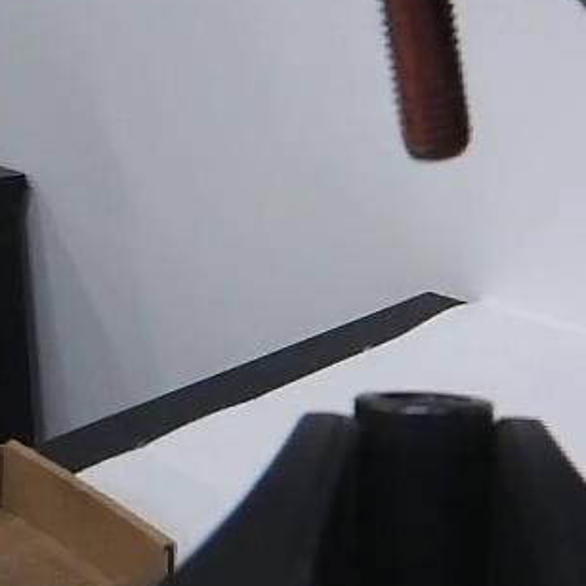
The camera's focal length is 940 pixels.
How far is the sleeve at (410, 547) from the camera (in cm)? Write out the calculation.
Physical size ≈ 1.6 cm
Edges: (350, 545), (489, 550)
Size in pixels = √((489 − 350)² + (550 − 545)²) = 139 px
Depth = focal length × physical size ÷ size in pixels = 940 × 1.6 ÷ 139 = 10.8 cm
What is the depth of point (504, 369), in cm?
76.2
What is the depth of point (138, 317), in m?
1.294
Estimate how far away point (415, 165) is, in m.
0.930
